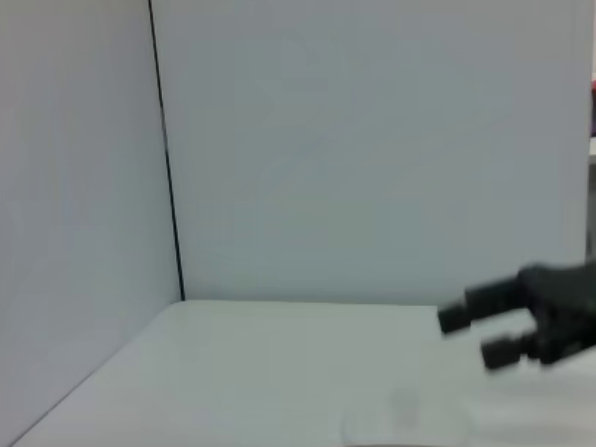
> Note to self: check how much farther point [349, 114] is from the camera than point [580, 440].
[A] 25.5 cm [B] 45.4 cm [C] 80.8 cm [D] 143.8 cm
A
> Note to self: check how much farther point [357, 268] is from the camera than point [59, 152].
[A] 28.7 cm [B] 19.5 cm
B
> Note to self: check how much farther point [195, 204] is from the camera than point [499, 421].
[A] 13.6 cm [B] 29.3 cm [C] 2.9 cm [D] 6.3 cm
B
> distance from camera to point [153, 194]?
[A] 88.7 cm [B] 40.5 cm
A
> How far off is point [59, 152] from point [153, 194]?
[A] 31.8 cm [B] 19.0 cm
B
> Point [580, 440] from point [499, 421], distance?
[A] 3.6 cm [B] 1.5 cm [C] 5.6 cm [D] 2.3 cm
C
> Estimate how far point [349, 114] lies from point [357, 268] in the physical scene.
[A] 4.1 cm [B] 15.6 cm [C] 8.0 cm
B
